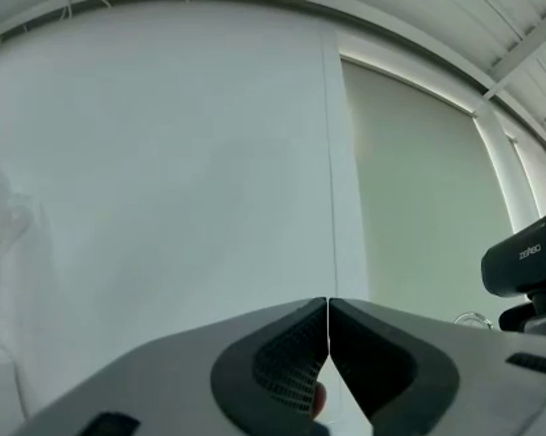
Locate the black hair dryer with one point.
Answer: black hair dryer not found
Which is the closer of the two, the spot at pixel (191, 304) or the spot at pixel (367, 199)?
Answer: the spot at pixel (191, 304)
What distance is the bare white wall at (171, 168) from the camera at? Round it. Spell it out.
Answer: fifty-seven centimetres
